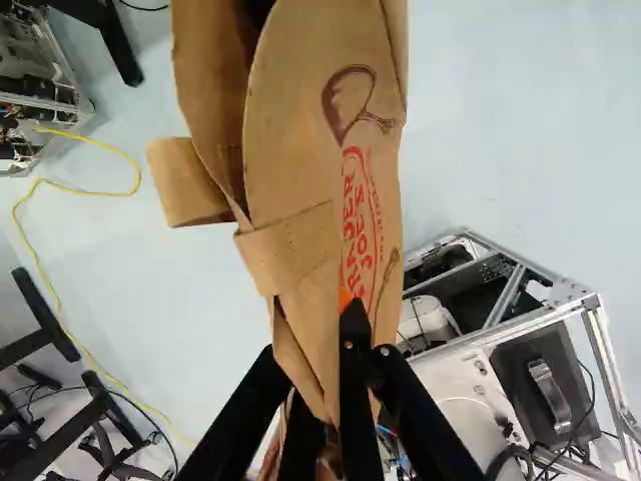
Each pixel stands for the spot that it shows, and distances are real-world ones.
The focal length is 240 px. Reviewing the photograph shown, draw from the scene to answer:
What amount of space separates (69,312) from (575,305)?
1991mm

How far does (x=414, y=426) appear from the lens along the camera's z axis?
3.65 inches

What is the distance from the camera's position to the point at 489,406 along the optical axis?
39.9cm

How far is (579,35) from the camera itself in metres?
0.657

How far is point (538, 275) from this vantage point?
44.3 cm

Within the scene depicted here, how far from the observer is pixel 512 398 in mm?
431

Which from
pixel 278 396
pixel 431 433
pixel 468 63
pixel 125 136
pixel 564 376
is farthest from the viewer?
pixel 125 136

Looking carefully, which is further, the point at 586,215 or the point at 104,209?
the point at 104,209

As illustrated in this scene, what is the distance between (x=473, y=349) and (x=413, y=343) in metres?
0.155

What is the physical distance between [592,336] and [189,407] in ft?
5.645

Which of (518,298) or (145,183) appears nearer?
(518,298)

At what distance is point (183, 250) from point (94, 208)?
43.8 centimetres

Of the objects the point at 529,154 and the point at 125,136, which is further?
the point at 125,136

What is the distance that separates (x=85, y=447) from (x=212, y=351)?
118.1 centimetres

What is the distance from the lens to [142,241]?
3.445 ft

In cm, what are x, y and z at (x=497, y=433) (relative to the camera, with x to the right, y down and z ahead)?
(25.0, 27.3, 34.8)

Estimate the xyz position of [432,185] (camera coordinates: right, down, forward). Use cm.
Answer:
(36.1, -22.9, 84.2)

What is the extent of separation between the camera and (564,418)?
1.397 feet

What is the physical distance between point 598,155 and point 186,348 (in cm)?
185.0

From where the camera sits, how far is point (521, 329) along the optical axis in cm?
37.1

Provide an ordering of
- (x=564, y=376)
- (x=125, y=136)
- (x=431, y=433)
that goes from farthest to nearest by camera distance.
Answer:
(x=125, y=136) > (x=564, y=376) > (x=431, y=433)

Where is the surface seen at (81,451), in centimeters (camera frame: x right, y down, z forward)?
(-155.3, 125.4, 139.6)

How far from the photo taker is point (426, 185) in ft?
2.769
